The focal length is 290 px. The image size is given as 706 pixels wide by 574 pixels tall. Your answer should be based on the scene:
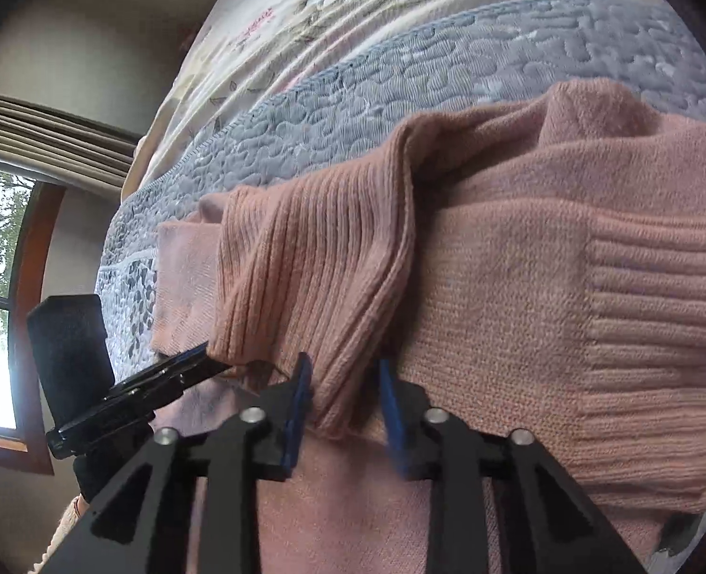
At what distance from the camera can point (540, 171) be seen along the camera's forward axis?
0.293ft

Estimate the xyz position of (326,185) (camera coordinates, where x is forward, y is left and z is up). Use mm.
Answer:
(142, 13, 52)

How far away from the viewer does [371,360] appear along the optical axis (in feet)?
0.406

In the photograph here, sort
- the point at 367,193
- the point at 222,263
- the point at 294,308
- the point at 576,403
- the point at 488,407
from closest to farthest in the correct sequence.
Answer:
the point at 576,403, the point at 488,407, the point at 367,193, the point at 294,308, the point at 222,263

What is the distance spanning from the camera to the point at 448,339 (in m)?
0.110

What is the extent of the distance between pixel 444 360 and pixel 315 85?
0.890 ft

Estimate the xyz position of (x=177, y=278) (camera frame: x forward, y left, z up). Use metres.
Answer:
(0.269, 0.187, 0.009)

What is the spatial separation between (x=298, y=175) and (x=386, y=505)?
242 mm

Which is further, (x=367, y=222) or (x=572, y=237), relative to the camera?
(x=367, y=222)

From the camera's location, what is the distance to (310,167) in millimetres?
222

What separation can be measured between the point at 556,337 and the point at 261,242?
0.151 metres

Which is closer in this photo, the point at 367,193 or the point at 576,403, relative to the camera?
the point at 576,403

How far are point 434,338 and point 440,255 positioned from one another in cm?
3.5

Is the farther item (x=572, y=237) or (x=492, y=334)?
(x=492, y=334)

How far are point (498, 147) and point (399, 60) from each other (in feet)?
0.453

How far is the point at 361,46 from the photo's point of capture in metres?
0.208

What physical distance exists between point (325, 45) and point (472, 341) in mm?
328

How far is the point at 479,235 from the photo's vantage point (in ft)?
0.344

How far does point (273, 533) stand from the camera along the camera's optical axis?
5.71 inches

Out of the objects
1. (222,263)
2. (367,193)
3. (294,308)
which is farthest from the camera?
(222,263)

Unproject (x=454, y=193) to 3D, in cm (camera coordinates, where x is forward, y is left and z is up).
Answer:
(12.0, -4.6, 4.2)

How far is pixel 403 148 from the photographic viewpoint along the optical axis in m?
0.113

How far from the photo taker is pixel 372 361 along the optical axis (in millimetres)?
125
